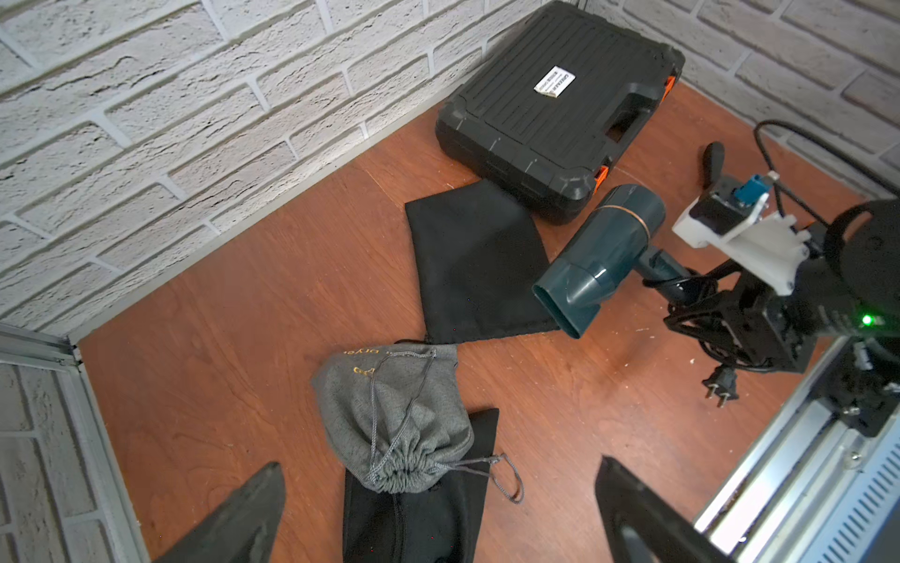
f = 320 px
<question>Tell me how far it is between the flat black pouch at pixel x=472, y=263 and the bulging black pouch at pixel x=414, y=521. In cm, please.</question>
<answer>approximately 32.1 centimeters</answer>
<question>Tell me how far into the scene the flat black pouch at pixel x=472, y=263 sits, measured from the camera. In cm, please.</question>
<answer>approximately 49.5 centimeters</answer>
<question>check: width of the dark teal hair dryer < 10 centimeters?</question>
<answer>yes</answer>
